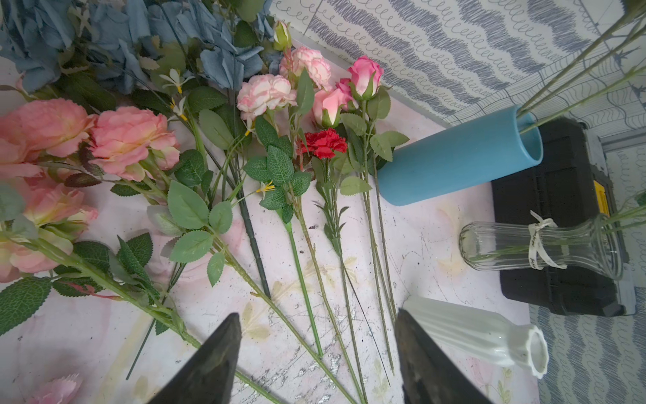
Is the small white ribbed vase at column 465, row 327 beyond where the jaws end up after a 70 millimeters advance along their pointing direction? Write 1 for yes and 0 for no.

1

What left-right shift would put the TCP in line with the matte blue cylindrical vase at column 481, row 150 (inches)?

Right 7.9 inches.

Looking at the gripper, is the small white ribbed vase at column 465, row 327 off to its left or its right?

Right.

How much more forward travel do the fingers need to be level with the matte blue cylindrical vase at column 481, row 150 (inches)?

8.2 inches.

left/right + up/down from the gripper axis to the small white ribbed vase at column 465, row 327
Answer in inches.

Right 7.9 inches, down 7.9 inches.

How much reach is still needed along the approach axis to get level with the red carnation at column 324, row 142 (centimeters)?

25.0 centimeters.

